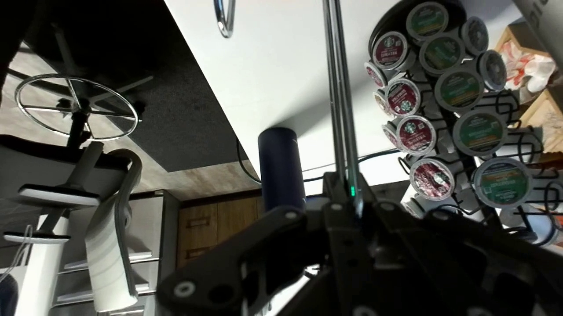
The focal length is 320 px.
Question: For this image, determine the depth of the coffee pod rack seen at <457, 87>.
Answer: 0.38 metres.

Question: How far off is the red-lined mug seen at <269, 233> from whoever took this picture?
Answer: I'd need a view that shows the red-lined mug, and this one doesn't.

